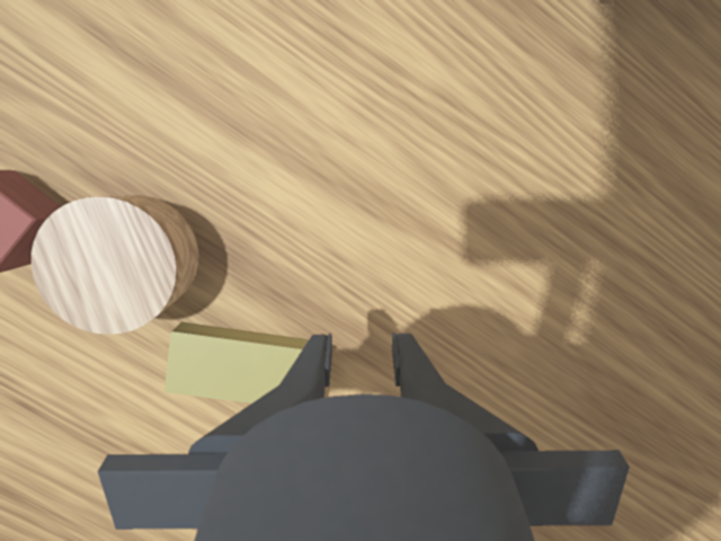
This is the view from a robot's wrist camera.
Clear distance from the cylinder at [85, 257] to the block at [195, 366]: 10 millimeters
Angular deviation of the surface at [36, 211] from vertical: 0°
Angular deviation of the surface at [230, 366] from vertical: 90°
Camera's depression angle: 79°
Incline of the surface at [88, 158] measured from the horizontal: 0°
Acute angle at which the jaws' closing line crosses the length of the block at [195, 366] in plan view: 10°
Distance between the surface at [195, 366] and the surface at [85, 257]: 65 millimeters
